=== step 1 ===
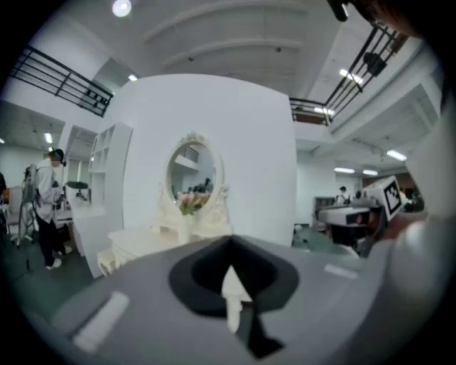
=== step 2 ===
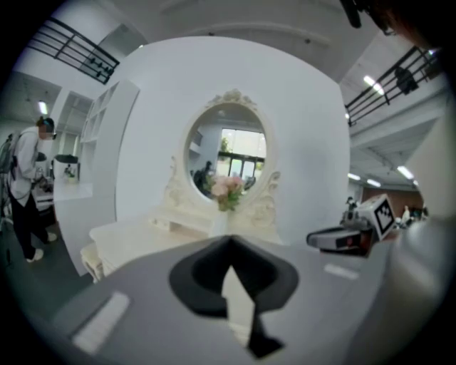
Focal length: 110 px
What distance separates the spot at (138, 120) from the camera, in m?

It's 0.689 m away.

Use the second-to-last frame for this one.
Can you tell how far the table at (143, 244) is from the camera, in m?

It's 0.521 m away.

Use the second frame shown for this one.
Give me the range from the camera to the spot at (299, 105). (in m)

Estimated at 0.506 m.

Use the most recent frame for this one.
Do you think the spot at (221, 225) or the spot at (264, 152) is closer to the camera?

That's the spot at (221, 225).

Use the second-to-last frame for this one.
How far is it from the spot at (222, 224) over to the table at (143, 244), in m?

Close to 0.554 m.

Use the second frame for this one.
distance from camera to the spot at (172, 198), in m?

0.595 m.

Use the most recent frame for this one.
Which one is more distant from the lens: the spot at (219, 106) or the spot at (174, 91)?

The spot at (174, 91).

